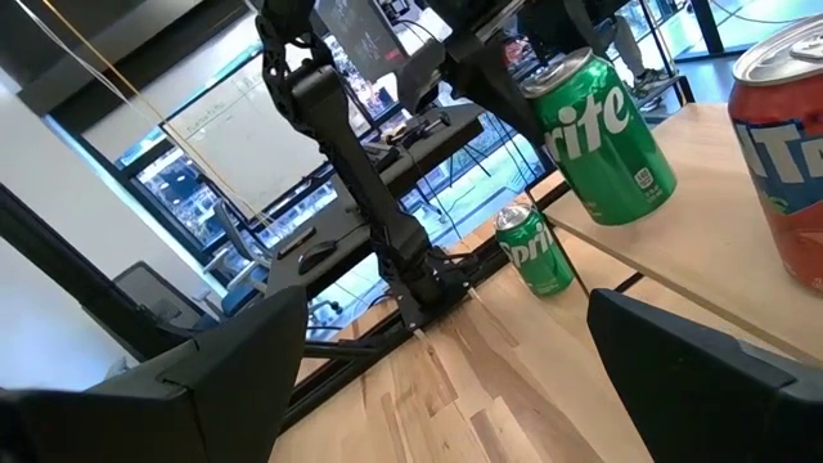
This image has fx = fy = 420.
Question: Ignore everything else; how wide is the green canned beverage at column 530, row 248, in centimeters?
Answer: about 6.0 cm

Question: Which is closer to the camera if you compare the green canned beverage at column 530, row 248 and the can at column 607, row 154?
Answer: the can

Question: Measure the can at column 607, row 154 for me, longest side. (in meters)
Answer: about 0.128 m

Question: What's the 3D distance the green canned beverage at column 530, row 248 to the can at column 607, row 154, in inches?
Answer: about 9.6 in

